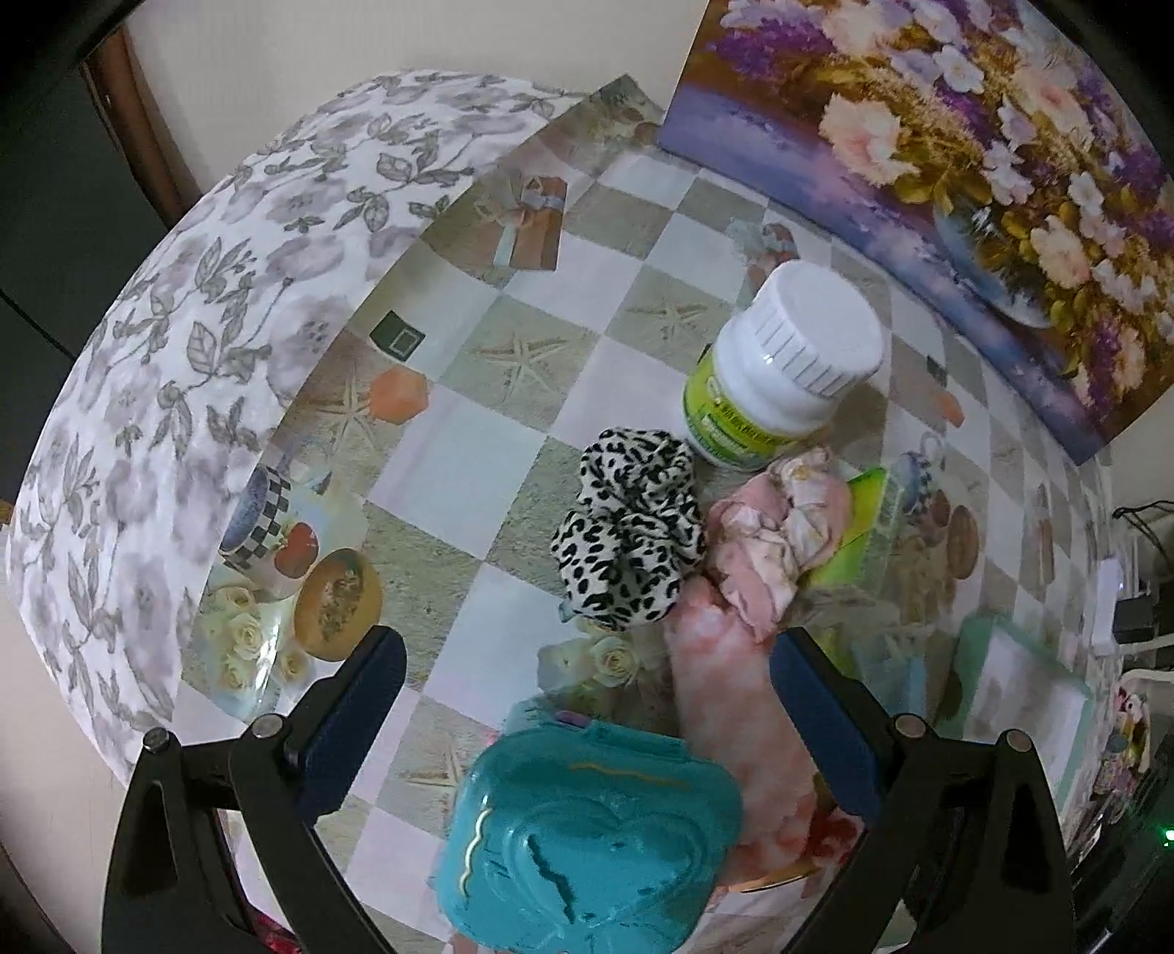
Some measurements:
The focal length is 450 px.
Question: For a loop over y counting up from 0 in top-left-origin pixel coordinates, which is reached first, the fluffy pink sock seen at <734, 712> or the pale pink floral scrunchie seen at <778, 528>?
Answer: The pale pink floral scrunchie.

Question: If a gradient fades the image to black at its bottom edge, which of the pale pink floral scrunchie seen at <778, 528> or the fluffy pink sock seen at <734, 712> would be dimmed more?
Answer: The fluffy pink sock.

